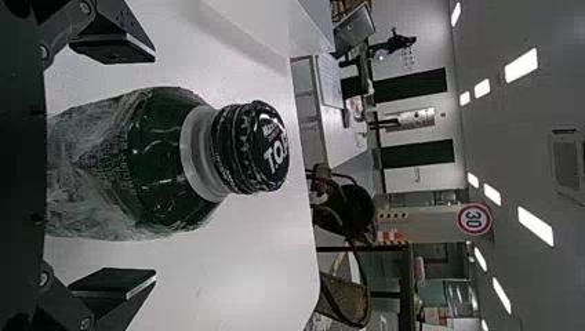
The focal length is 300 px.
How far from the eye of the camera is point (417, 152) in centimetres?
691.4

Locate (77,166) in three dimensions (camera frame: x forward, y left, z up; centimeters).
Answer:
(10.6, 7.8, -0.1)

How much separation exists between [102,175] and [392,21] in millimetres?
7333

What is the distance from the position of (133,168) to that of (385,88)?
7.151 metres

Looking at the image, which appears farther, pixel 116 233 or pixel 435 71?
pixel 435 71

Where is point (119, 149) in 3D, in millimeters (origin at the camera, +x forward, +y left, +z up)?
(99, 59, 5)

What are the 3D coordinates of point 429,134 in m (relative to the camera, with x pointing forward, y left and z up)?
(6.808, -3.036, 0.681)

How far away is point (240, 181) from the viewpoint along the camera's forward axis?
0.103 m

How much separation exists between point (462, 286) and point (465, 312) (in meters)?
0.562

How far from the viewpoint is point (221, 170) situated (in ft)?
0.334

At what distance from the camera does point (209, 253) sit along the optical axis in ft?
0.921

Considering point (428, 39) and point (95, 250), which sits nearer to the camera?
point (95, 250)

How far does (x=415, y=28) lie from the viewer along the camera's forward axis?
6337mm

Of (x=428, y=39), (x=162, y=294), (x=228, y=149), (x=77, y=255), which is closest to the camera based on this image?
(x=228, y=149)

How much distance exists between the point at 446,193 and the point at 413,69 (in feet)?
9.729

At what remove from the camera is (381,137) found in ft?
23.164

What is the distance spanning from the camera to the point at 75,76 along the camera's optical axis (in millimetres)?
185

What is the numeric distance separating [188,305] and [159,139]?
7.77 inches

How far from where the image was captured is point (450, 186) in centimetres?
692.1

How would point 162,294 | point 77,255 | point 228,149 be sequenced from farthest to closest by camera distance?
point 162,294 → point 77,255 → point 228,149

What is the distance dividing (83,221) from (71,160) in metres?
0.027

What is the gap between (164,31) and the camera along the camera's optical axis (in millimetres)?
262
